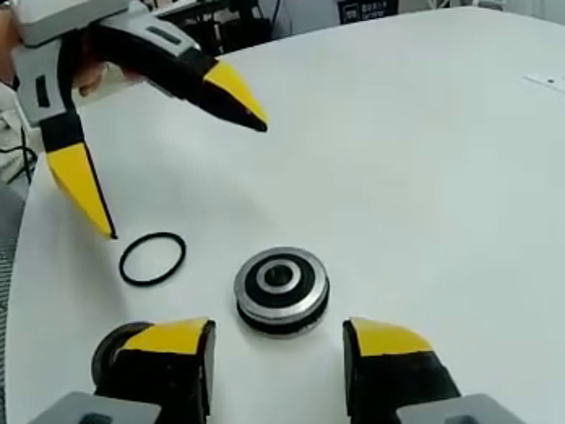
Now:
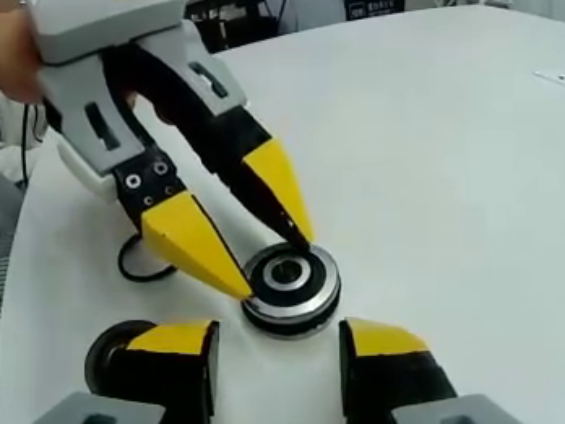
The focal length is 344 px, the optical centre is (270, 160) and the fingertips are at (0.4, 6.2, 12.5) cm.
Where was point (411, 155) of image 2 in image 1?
[401, 159]
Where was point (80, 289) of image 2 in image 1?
[84, 294]
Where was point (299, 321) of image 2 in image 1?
[291, 322]
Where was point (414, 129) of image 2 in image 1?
[404, 134]
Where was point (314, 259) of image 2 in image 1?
[303, 263]
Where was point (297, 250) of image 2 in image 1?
[288, 255]
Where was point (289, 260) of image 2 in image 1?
[281, 264]
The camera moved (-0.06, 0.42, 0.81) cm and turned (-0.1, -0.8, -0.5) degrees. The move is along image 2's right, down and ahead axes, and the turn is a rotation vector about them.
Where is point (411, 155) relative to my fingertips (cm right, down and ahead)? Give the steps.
Match in image 1: (401, 159)
Lens distortion: small
Without the rotation = (401, 159) rotated by (0.1, 0.8, 0.5) degrees = (407, 160)
Parallax in y = 160 - 155 = 5 px, too small to triangulate
Depth: about 22.8 cm
Right of the camera: about 10.0 cm
Down from the camera: about -0.3 cm
Offset = (right, down, depth) - fingertips = (10.0, -0.3, 22.8) - (0.4, 6.2, 12.5) = (9.6, -6.5, 10.3) cm
Would closing now pinch that exact spot? no
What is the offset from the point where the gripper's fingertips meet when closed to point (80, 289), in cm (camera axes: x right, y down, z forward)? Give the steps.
Match in image 1: (84, 294)
Lens distortion: too large to triangulate
Depth: about 16.5 cm
Right of the camera: about -10.9 cm
Down from the camera: about 7.4 cm
Offset = (right, down, depth) - fingertips = (-10.9, 7.4, 16.5) - (0.4, 6.2, 12.5) = (-11.3, 1.2, 4.0) cm
Would closing now pinch that exact spot? no
